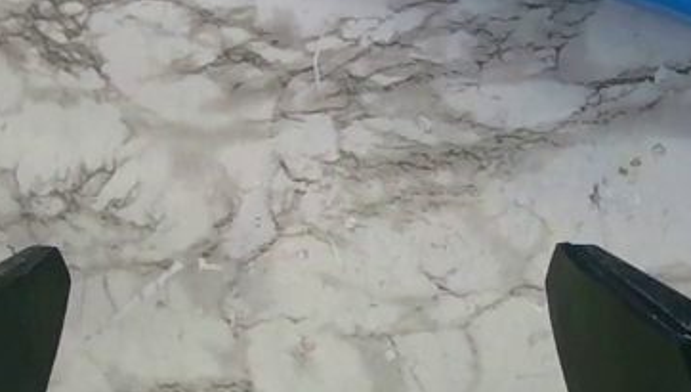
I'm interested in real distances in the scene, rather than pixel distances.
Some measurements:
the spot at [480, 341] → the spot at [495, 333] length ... 9 mm
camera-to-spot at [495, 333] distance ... 409 mm
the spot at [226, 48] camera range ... 520 mm
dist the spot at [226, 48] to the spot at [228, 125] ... 51 mm
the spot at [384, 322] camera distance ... 437 mm
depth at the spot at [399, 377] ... 428 mm
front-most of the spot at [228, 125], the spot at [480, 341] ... the spot at [480, 341]
